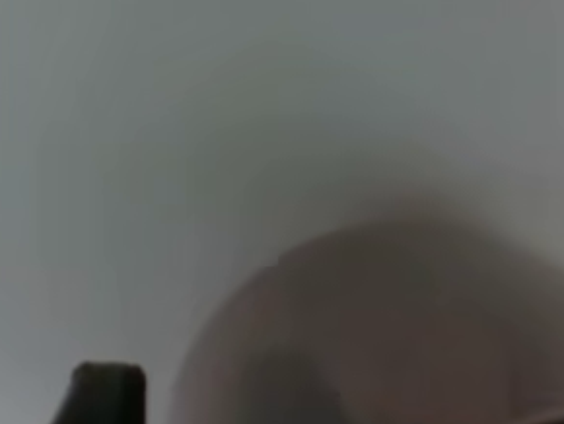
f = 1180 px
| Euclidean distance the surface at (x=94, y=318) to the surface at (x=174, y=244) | 1.6 cm. |
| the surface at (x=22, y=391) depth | 16.9 cm. |
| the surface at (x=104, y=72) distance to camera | 16.4 cm. |
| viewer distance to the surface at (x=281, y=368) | 16.8 cm. |
